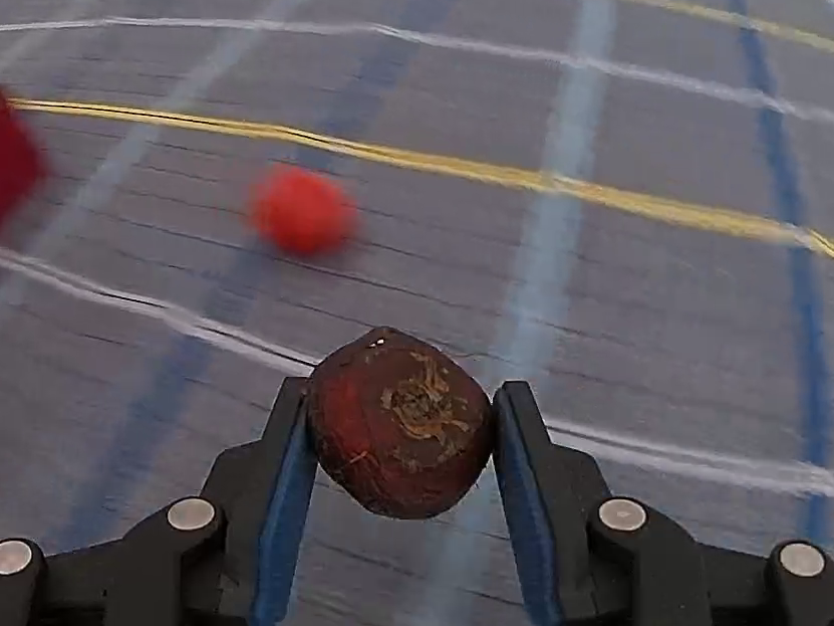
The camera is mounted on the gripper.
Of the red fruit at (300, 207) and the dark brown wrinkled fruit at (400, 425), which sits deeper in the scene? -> the red fruit
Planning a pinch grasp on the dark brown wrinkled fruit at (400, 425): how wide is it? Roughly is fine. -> 3 cm
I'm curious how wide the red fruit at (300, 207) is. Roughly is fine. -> 4 cm
